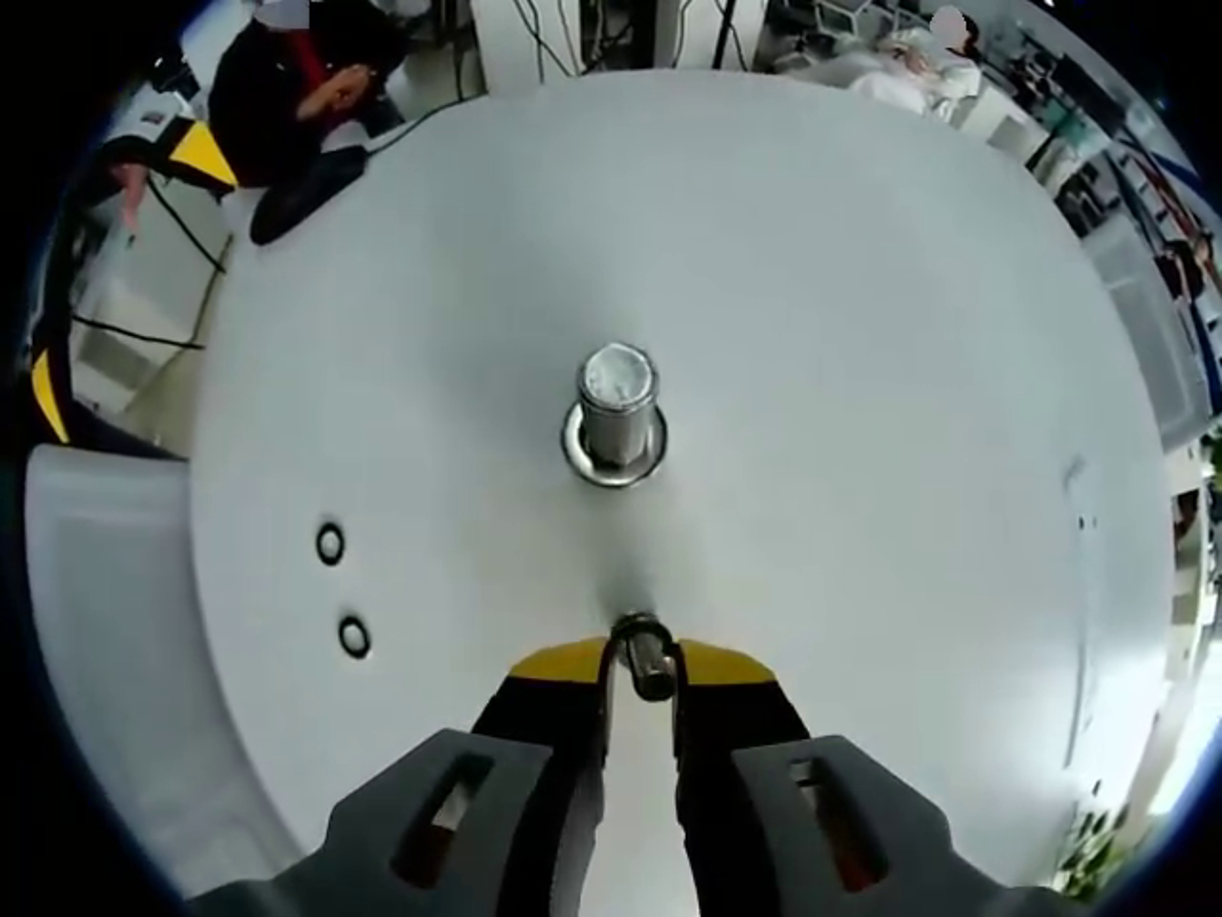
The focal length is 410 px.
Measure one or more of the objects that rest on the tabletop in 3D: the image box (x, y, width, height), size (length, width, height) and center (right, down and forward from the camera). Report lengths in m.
- silver metal cylinder: [561, 342, 107, 147]; [0.034, 0.024, 0.066]; [0.000, -0.007, 0.118] m

